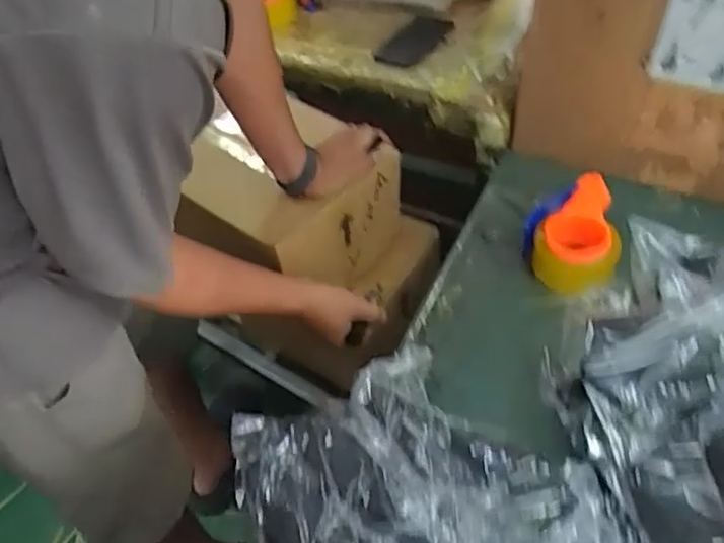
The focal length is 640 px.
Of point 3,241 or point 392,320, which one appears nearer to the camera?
point 3,241

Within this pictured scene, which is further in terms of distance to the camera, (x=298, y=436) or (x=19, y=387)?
(x=298, y=436)

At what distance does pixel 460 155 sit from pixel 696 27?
380mm

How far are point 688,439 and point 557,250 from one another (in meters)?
0.30

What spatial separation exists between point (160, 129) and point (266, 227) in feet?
1.69

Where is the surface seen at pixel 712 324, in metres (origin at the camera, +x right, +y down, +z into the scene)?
(0.328, 0.050, 0.598)

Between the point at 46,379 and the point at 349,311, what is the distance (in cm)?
34.7

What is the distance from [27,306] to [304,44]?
62.8cm

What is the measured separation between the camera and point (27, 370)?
0.58m

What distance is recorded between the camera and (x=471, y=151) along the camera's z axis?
1.02 meters

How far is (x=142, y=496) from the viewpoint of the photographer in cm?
80.2

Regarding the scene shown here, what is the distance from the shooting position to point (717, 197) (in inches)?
34.32

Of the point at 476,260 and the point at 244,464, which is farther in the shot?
the point at 476,260

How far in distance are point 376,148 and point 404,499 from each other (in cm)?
47.3

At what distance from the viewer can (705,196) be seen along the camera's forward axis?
880 millimetres

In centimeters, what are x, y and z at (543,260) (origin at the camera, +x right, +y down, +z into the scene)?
(23.4, -1.4, 82.6)

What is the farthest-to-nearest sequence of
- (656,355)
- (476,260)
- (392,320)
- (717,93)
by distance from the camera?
(392,320), (476,260), (717,93), (656,355)

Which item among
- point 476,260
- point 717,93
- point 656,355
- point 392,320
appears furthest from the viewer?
point 392,320

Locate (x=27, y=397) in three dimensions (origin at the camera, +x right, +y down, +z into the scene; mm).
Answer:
(-313, 118, 597)

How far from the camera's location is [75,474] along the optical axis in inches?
27.91

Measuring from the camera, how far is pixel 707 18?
2.417 ft

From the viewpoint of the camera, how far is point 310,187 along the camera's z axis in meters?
0.85

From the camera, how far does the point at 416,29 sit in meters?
1.04
